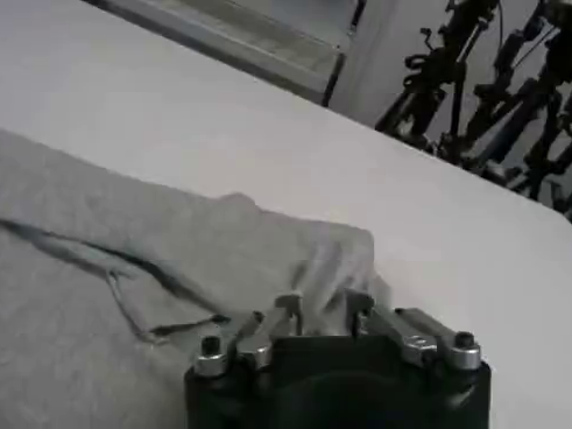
The T-shirt near [44, 268] lies at roughly 240 millimeters from the camera.
Out of pixel [530, 146] and pixel [241, 190], the one further from the camera is pixel [530, 146].
The camera's distance to pixel [529, 187] comes out to 1161 millimeters.
